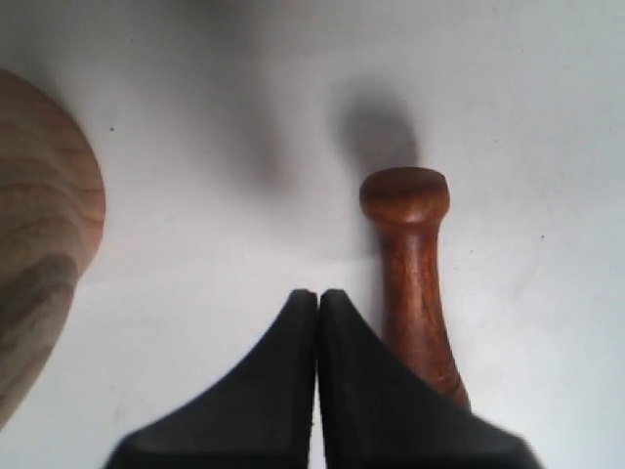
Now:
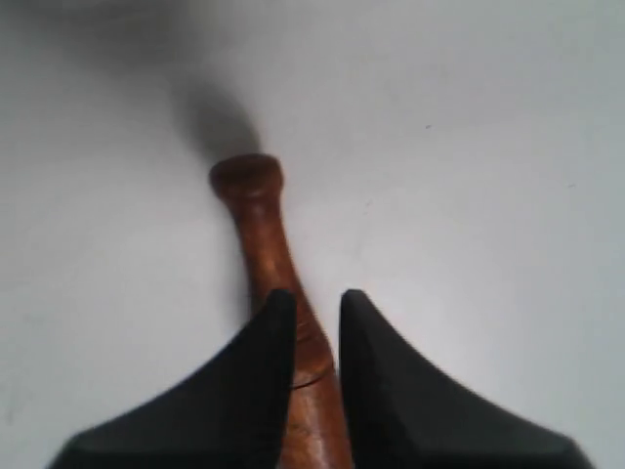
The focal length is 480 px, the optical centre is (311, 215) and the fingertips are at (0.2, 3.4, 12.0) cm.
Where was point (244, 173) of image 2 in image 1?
[400, 191]
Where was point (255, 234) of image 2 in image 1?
[404, 267]
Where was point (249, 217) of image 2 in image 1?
[400, 246]
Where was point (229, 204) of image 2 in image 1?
[379, 227]
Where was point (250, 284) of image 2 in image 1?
[386, 323]
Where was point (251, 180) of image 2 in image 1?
[408, 201]
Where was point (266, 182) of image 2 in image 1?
[425, 206]
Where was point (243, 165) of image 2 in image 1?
[400, 181]
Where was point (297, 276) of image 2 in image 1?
[444, 318]
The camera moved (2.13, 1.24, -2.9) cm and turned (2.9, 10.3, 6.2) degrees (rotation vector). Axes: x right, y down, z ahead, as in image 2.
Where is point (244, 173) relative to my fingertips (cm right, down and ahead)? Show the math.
Same point in image 1: (400, 191)
Lens distortion: small
Corrected for the turn = (400, 191) rotated by (-2.9, -10.3, -6.2) degrees = (311, 211)
Disparity in x = 311 − 244 = 67 px
Pixels from centre = 311 − 311 = 0 px
Depth = (focal length × move right − pixels from centre × move ahead) / disparity = (480 × 2.13 − 0 × (-2.9)) / 67 = (1022.4 − 0) / 67 = 1022.4 / 67 = 15.3 cm
Right of the camera = (x − centre x) × depth / focal length = (244 − 311) × 15.3 / 480 = -2.1 cm
Down from the camera = (y − centre y) × depth / focal length = (173 − 215) × 15.3 / 480 = -1.3 cm
Offset = (right, down, depth) − fingertips = (-2.1, -1.3, 15.3) − (0.2, 3.4, 12.0) = (-2.3, -4.7, 3.3) cm
Between the fingers? no
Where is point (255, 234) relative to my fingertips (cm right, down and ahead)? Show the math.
Same point in image 1: (404, 267)
Lens distortion: small
Corrected for the turn = (404, 267) rotated by (-2.9, -10.3, -6.2) degrees = (323, 285)
Disparity in x = 323 − 255 = 68 px
Pixels from centre = 323 − 311 = 12 px
Depth = (focal length × move right − pixels from centre × move ahead) / disparity = (480 × 2.13 − 12 × (-2.9)) / 68 = (1022.4 − (-34.8)) / 68 = 1057.2 / 68 = 15.5 cm
Right of the camera = (x − centre x) × depth / focal length = (255 − 311) × 15.5 / 480 = -1.8 cm
Down from the camera = (y − centre y) × depth / focal length = (234 − 215) × 15.5 / 480 = 0.6 cm
Offset = (right, down, depth) − fingertips = (-1.8, 0.6, 15.5) − (0.2, 3.4, 12.0) = (-2.0, -2.8, 3.5) cm
Between the fingers? no
